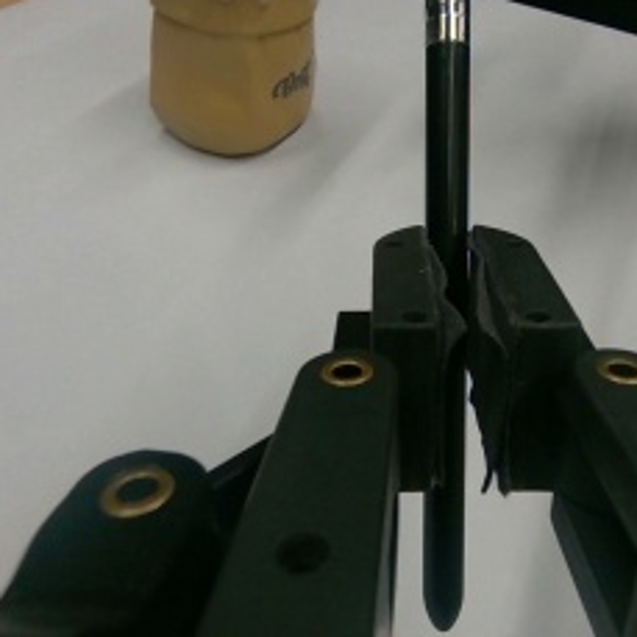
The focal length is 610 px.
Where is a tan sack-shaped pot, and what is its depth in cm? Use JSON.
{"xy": [232, 40], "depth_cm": 25.9}
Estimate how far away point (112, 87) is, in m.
0.330
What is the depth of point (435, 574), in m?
0.101
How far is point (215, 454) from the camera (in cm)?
19.0
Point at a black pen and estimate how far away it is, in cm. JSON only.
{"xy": [452, 243], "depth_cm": 9.5}
